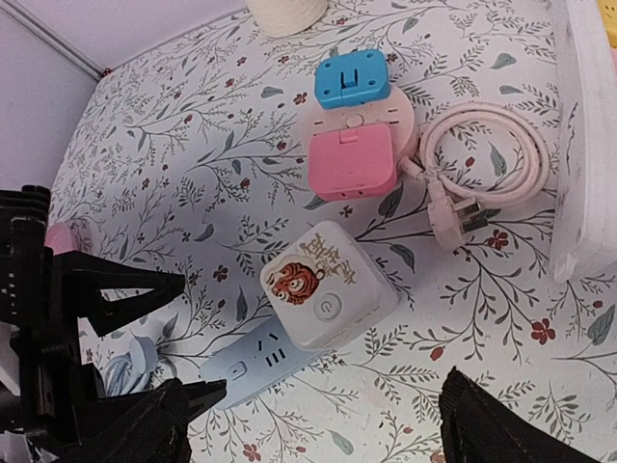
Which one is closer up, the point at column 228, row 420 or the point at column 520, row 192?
It looks like the point at column 520, row 192 is nearer.
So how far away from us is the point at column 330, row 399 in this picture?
Depth: 9.0 inches.
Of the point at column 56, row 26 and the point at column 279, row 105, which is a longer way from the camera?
The point at column 56, row 26 is deeper.
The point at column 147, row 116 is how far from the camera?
Around 18.3 inches.
